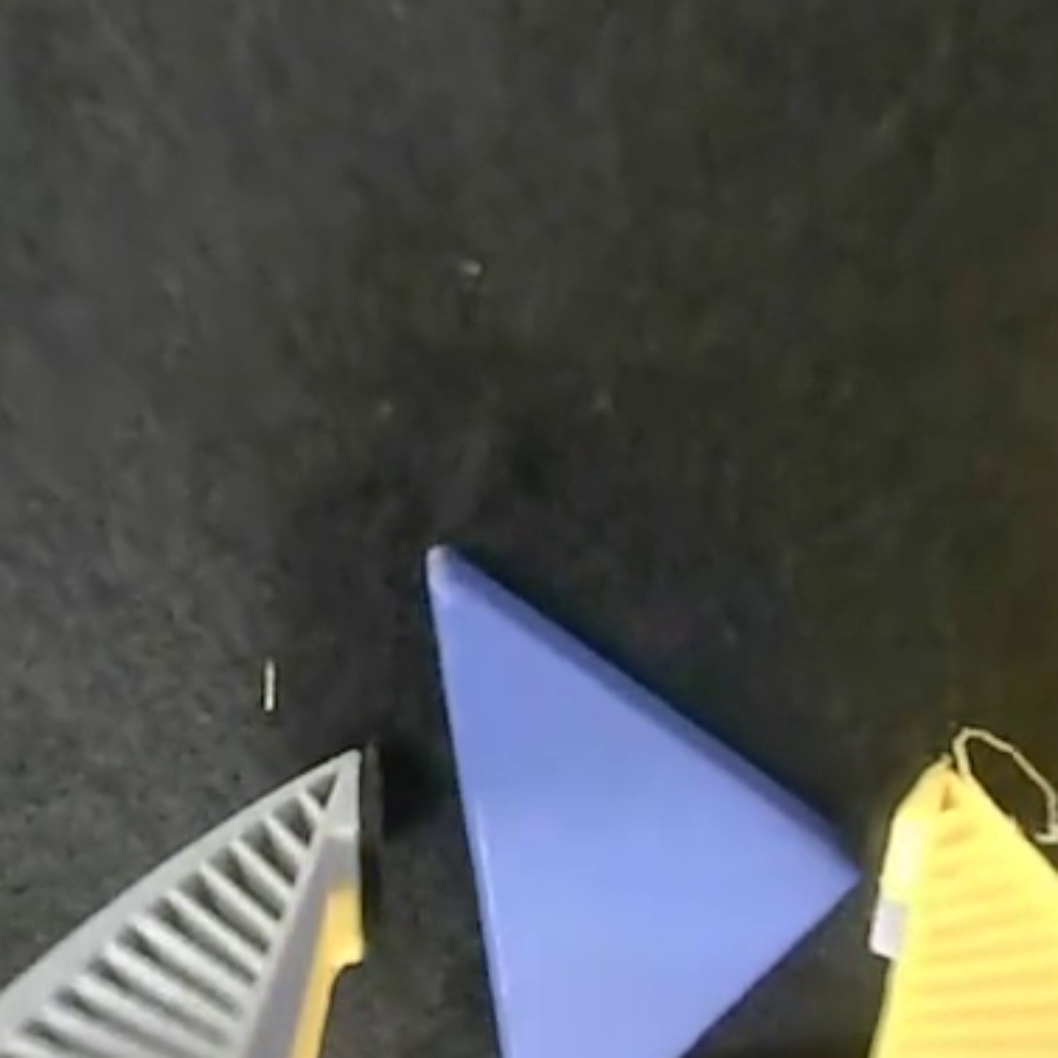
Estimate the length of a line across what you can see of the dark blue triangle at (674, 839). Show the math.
Physical span ~ 3.4 cm
Edges: (473, 872), (817, 817)
Span in the image = sqrt((817 - 473)**2 + (872 - 817)**2) = 348 px
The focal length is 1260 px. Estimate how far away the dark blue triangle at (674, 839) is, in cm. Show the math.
Depth = focal length * physical span / span in the image = 1260 * 3.4 / 348 = 12.3 cm
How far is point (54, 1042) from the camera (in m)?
0.090
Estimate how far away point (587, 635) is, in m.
0.121
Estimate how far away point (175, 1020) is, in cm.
9.2
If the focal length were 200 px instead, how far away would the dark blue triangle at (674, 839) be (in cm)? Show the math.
Depth = focal length * physical span / span in the image = 200 * 3.4 / 348 = 2.0 cm
